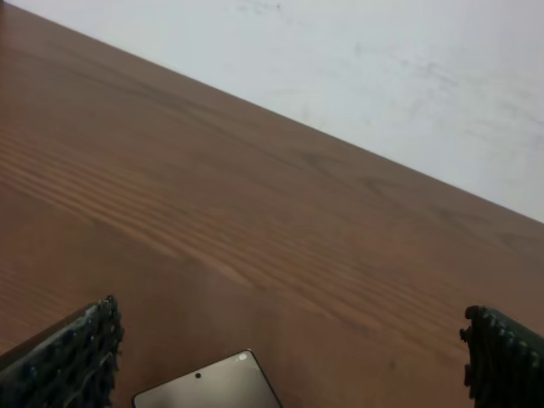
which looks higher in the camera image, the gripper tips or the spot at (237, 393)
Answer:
The gripper tips.
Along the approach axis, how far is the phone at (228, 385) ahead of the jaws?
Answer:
About 90 mm.
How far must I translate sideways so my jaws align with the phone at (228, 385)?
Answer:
Left by 44 mm.
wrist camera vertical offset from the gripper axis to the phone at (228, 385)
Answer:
Down by 138 mm.
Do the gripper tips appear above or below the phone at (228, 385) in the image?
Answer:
Above.
